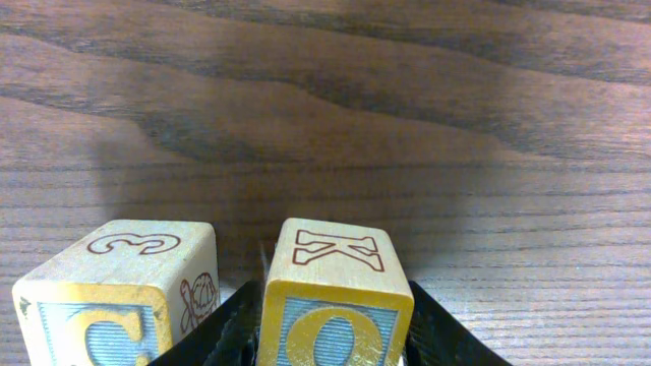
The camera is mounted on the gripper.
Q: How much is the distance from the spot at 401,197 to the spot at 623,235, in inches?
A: 2.6
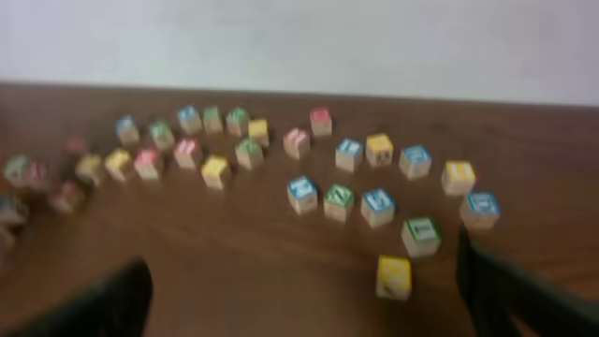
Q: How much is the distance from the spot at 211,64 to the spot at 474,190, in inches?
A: 20.3
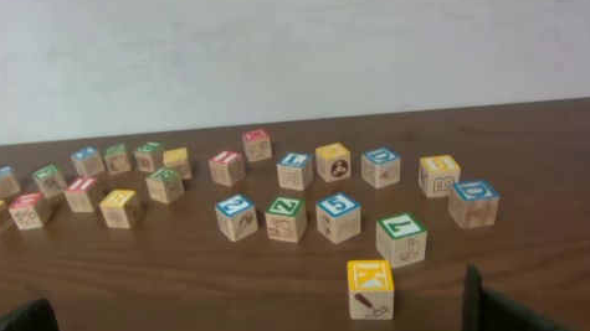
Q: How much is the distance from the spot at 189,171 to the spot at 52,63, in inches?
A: 12.5
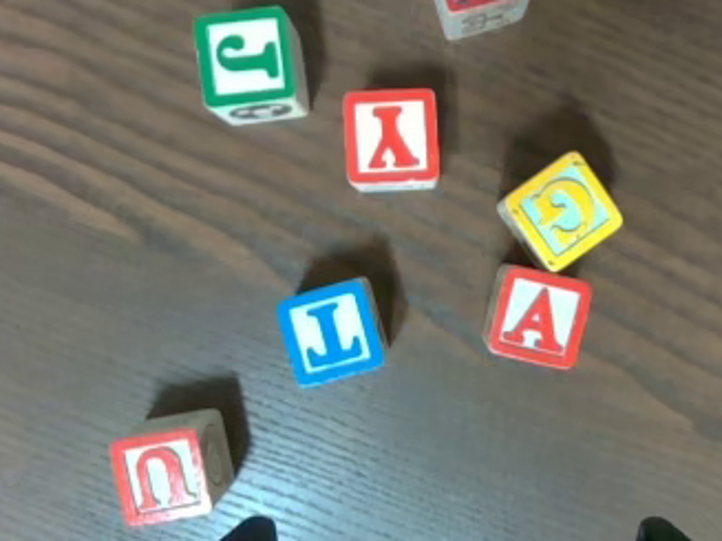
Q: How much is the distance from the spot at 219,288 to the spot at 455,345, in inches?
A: 3.6
